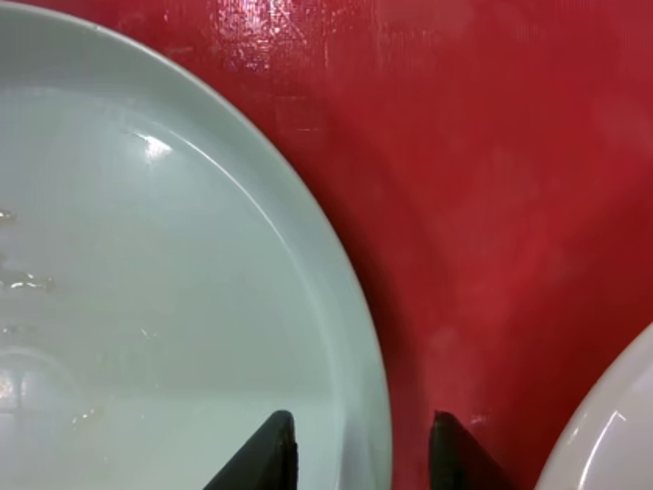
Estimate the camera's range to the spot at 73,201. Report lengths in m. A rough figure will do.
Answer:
0.12 m
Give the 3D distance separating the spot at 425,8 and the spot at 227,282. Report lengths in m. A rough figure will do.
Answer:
0.08 m
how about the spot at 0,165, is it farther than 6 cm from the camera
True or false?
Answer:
true
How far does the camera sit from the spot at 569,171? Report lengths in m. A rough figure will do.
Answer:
0.11 m
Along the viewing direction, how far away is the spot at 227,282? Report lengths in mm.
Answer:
121 mm
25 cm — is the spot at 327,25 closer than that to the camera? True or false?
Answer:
true
